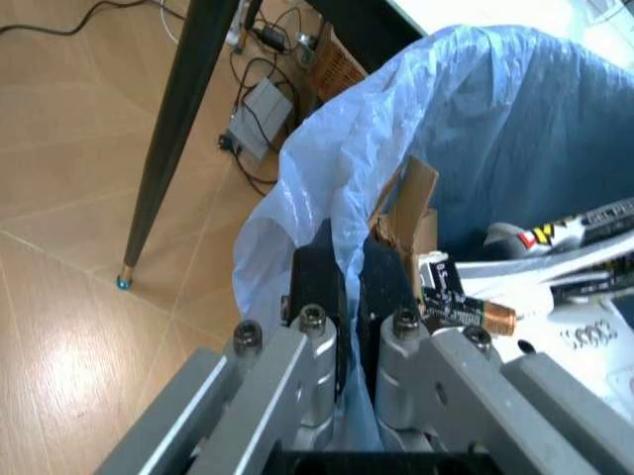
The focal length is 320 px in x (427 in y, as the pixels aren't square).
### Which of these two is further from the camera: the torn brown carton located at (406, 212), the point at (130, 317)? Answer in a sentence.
My answer is the point at (130, 317).

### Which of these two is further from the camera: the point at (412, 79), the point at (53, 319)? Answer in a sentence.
My answer is the point at (53, 319).

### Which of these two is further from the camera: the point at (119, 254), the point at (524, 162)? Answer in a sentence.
My answer is the point at (119, 254).

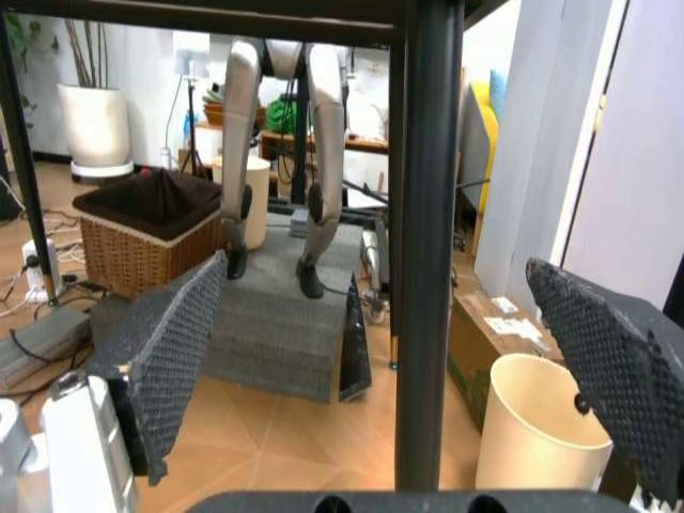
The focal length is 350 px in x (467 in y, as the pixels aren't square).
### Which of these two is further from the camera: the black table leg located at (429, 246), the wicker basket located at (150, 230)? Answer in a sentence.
My answer is the wicker basket.

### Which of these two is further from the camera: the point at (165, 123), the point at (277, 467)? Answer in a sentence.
My answer is the point at (165, 123).

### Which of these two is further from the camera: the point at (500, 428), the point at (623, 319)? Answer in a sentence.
My answer is the point at (500, 428).

